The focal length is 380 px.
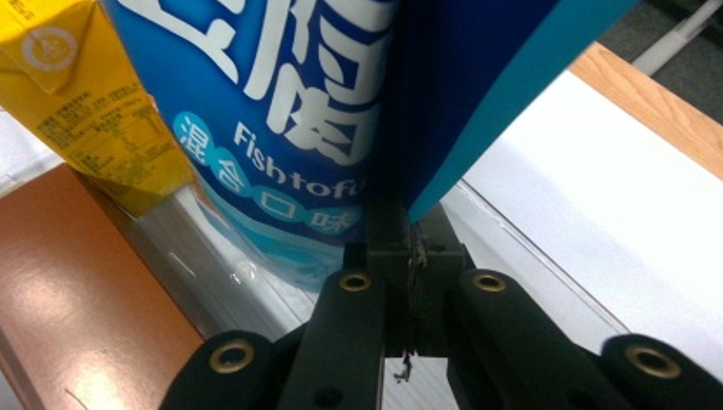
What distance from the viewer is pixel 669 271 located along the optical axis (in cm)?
21.7

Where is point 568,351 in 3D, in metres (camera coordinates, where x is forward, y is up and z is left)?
(0.055, -0.021, -0.030)

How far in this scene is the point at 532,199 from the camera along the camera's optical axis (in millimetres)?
230

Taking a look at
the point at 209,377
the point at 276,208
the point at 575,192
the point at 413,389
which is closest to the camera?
the point at 209,377

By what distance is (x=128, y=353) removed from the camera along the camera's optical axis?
0.119m

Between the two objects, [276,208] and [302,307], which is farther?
[302,307]

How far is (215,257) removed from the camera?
196 millimetres

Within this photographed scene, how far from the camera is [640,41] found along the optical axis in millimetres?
1273

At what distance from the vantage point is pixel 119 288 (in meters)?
0.128

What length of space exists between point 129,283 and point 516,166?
215 mm

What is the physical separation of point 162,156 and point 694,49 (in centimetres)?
171.9

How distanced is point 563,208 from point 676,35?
1.467 metres

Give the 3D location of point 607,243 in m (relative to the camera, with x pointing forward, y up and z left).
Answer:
(0.221, -0.022, -0.145)

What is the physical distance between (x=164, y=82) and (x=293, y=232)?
4.4 cm

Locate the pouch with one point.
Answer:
(281, 109)

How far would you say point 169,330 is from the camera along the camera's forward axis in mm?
123

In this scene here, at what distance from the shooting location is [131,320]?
0.124m

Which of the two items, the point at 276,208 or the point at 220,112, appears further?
the point at 276,208
